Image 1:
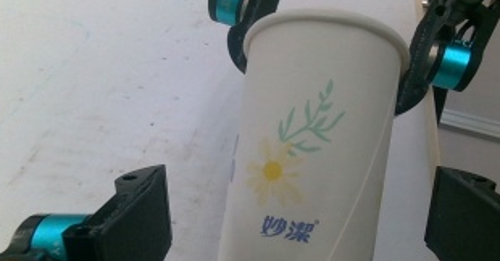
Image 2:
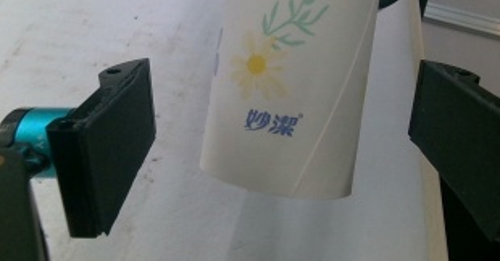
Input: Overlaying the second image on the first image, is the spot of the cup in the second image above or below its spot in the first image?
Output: above
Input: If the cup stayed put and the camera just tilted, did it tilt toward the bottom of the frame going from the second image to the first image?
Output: no
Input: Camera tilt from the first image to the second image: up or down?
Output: down
